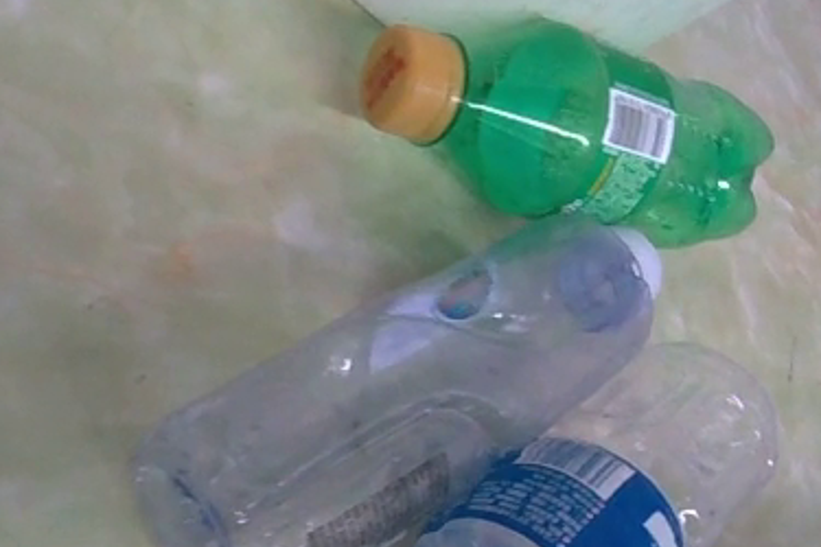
Question: What gripper opening do I need for the green bottle at column 557, row 121, in centimeters?
Answer: 5.5 centimeters.

Question: What's the spatial distance between the green bottle at column 557, row 121 and the labelled bottle at column 307, row 464, in centimeters?
Answer: 13.8 centimeters.

Question: Tell me the distance from the camera to the green bottle at column 557, row 121. (in centimeters)
Answer: 25.5 centimeters.

Question: please estimate depth for the labelled bottle at column 307, row 464
(in centimeters)
Answer: 18.2 centimeters.

